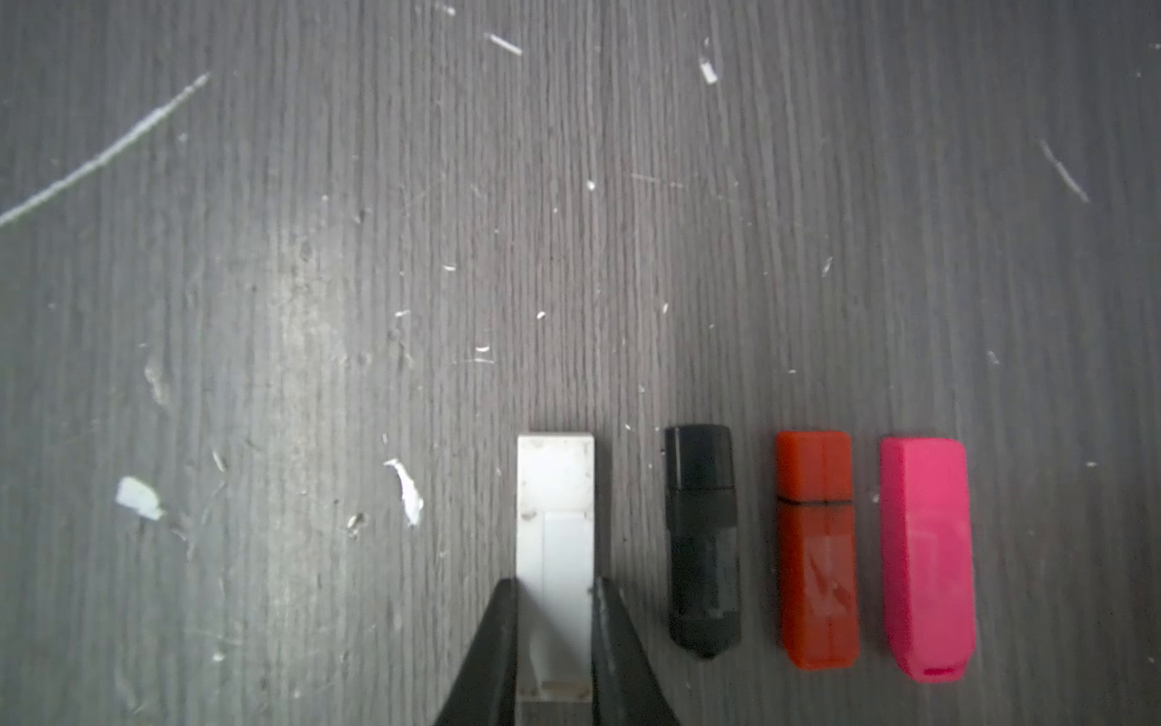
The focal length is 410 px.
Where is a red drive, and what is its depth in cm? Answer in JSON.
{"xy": [817, 546], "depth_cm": 10.2}
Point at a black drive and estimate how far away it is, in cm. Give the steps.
Location: (700, 541)
Edge pixels: (669, 542), (738, 540)
Apparent size = √((738 - 669)² + (542 - 540)²) = 69 px
Actual size ≈ 1.7 cm
Depth = focal length × actual size / apparent size = 410 × 1.7 / 69 = 10.1 cm
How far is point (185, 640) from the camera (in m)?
0.094
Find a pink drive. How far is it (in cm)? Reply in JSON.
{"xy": [926, 553], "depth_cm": 10.4}
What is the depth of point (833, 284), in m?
0.115
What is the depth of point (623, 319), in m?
0.109
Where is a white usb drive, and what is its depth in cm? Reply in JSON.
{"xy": [556, 503], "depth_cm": 9.3}
